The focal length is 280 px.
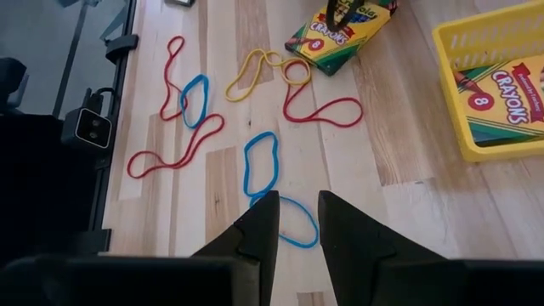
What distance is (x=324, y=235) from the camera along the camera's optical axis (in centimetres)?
9.5

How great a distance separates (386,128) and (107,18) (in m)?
2.565

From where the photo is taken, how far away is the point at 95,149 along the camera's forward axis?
13.68 inches

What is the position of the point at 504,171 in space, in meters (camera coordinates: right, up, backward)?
(0.186, -0.014, -0.219)

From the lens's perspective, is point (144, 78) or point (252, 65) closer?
point (252, 65)

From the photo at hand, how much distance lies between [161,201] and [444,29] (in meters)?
0.323

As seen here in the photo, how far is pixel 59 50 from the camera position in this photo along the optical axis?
222.2 cm

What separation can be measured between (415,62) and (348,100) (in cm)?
7.6

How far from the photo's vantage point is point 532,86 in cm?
22.3

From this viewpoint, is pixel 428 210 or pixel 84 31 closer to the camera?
pixel 428 210

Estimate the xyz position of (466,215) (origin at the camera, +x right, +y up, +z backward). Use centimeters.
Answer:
(15.4, -4.8, -21.7)

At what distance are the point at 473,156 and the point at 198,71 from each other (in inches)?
12.64

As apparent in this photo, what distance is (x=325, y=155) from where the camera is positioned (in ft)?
0.892

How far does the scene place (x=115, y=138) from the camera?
376mm

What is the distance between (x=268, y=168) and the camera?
0.287 m

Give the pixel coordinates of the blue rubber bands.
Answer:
(262, 164)

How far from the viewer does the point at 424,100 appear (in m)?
0.260

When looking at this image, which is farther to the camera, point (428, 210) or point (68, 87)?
point (68, 87)
